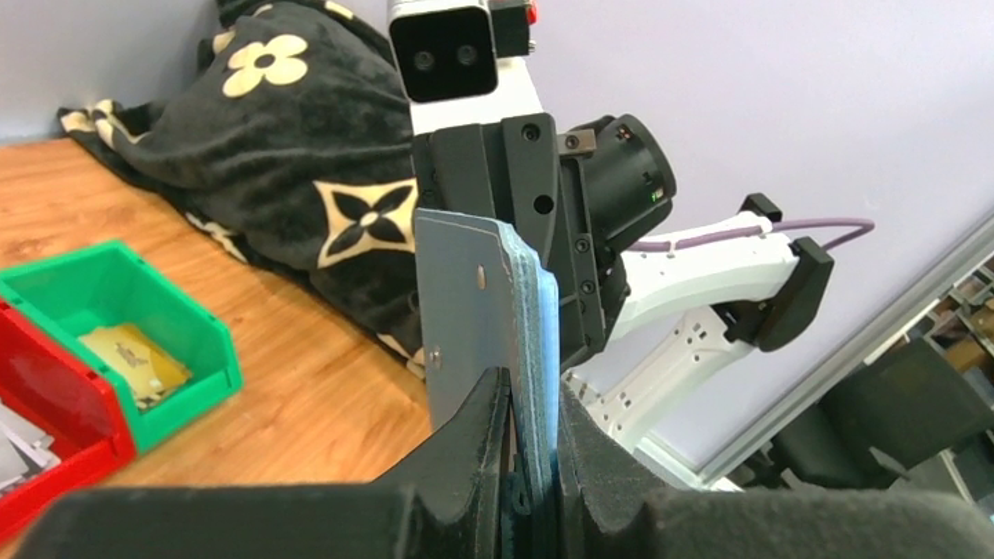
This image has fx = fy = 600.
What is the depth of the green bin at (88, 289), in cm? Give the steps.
Physical span ≈ 18.5 cm
Edges: (60, 255), (202, 411)
Span in the image = √((202 - 60)² + (411 - 255)²) = 211 px
Distance from the camera = focal length · physical span / span in the image = 600 · 18.5 / 211 = 52.6 cm
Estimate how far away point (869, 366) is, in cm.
254.1
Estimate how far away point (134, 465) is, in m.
0.504
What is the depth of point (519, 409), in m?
0.115
